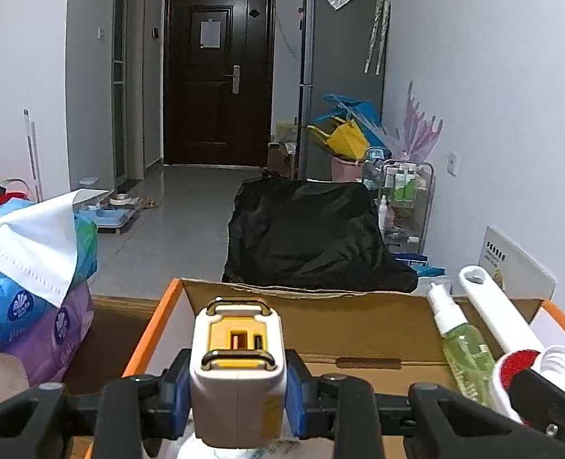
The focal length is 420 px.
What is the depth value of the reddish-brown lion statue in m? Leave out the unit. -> Not in this picture
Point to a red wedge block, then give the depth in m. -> No red wedge block visible
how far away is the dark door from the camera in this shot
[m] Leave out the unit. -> 4.23
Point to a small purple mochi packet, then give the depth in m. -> Not in view
